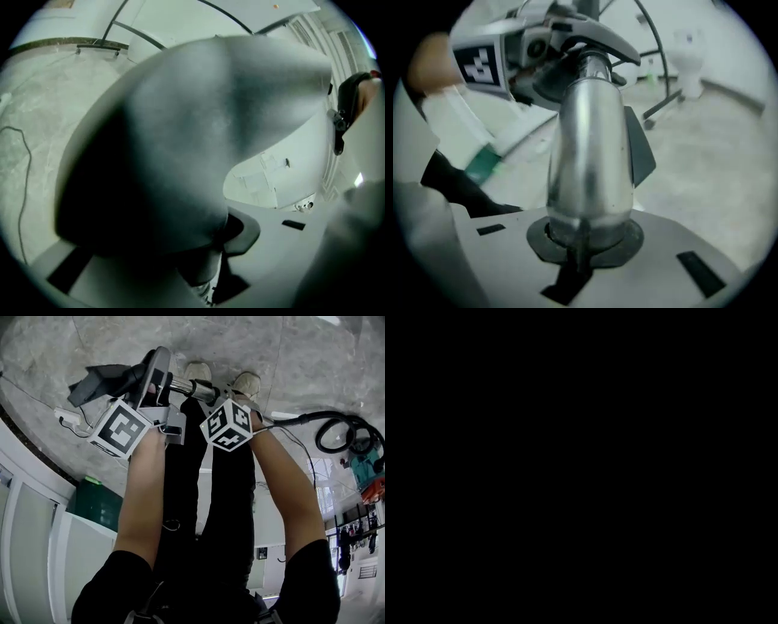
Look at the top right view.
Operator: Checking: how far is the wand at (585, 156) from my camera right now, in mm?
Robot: About 61mm.
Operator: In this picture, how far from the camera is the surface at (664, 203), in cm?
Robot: About 22.6cm.
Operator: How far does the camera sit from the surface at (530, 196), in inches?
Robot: About 19.4in.
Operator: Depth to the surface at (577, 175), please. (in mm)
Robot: About 59mm.
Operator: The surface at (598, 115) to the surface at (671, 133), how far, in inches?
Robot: About 21.6in.
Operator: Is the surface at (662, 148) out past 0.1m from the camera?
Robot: Yes.
